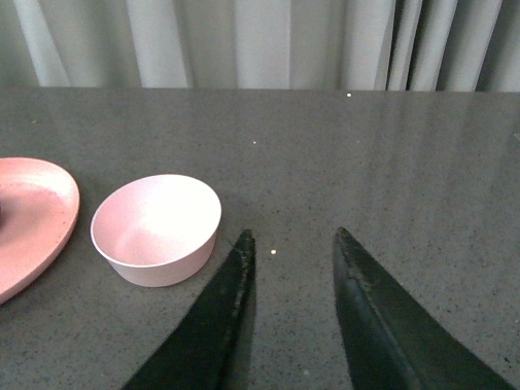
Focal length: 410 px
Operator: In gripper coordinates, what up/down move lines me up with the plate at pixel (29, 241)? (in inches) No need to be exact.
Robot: Down by 9 inches.
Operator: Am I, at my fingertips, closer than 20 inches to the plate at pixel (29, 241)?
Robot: Yes.
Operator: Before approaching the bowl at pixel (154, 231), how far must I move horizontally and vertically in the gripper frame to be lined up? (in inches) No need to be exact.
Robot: Left by 5 inches, down by 9 inches.
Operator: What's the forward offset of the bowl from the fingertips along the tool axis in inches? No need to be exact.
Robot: 10 inches.
